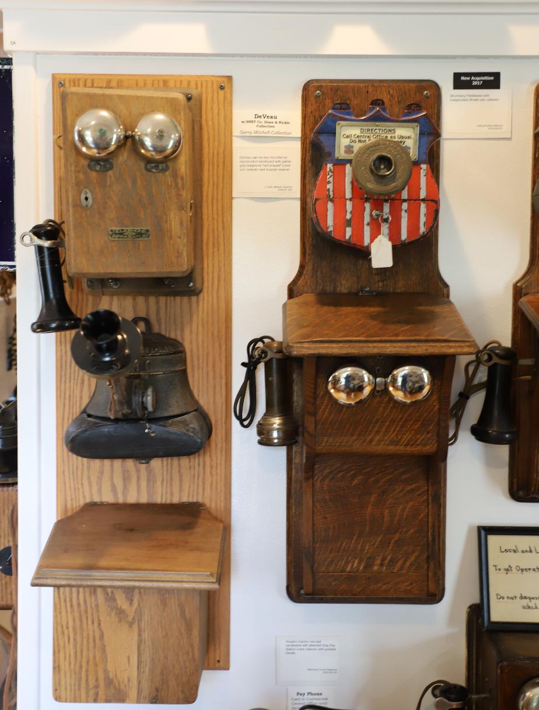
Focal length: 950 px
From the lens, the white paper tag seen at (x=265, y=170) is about 1.4 m away.
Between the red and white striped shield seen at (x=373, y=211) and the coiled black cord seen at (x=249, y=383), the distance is 0.3 m.
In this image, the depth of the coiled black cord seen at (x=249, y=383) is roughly 1.4 m.
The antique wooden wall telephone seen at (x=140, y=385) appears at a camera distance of 1.3 m.
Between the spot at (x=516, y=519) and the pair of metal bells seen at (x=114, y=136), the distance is 0.8 m.
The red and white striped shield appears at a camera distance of 1.3 m.
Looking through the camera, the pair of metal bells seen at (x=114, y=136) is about 1.2 m away.
